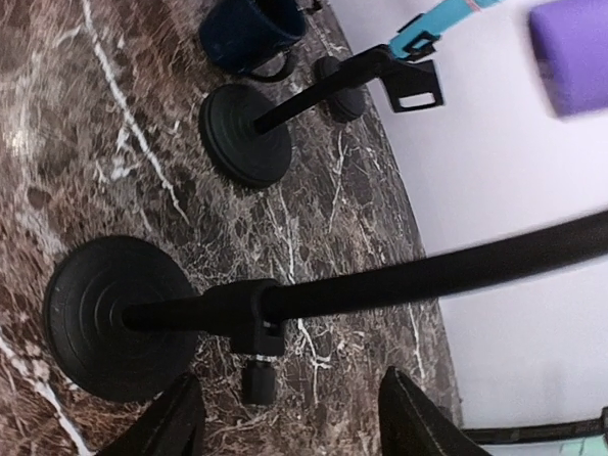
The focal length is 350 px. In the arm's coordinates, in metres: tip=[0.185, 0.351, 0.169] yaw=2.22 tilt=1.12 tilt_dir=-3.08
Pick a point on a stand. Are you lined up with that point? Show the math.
Stand: pixel (124, 314)
Spot straight below the gripper: (112, 359)
Gap right in the image ≈ 0.004 m
Gap up in the image ≈ 0.028 m
Image right, in the arm's axes = (cos(yaw), sin(yaw)) = (cos(2.22), sin(2.22)) = (-0.605, 0.797)
Image up, in the arm's axes = (-sin(yaw), cos(yaw)) = (-0.797, -0.605)
Move = gap right * image right + gap up * image up = 0.004 * (-0.605, 0.797) + 0.028 * (-0.797, -0.605) = (-0.025, -0.014) m
Target = tip + move = (0.185, 0.351) + (-0.025, -0.014) = (0.160, 0.337) m
Distance to move = sqrt((-0.025)^2 + (-0.014)^2) = 0.029 m
Lined up (within 0.02 m)? 0.029 >= 0.02, so no
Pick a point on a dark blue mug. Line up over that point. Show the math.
Dark blue mug: pixel (255, 23)
Spot straight below the gripper: (112, 359)
Gap right in the image ≈ 0.046 m
Gap up in the image ≈ 0.283 m
Image right, in the arm's axes = (cos(yaw), sin(yaw)) = (cos(2.22), sin(2.22)) = (-0.605, 0.797)
Image up, in the arm's axes = (-sin(yaw), cos(yaw)) = (-0.797, -0.605)
Move = gap right * image right + gap up * image up = 0.046 * (-0.605, 0.797) + 0.283 * (-0.797, -0.605) = (-0.253, -0.135) m
Target = tip + move = (0.185, 0.351) + (-0.253, -0.135) = (-0.068, 0.216) m
Distance to move = sqrt((-0.253)^2 + (-0.135)^2) = 0.287 m
Lined up to begin with (within 0.02 m)? 0.287 >= 0.02, so no
